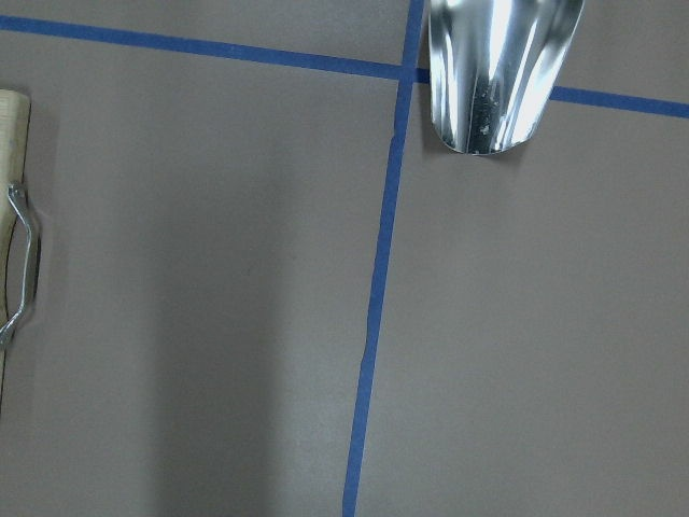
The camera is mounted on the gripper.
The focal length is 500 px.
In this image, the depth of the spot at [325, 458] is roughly 36.2 cm.
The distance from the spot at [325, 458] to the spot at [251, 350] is 9.6 cm.
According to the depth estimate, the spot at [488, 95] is 32.7 cm from the camera.
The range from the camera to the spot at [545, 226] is 35.5 cm.
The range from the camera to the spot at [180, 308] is 35.7 cm.
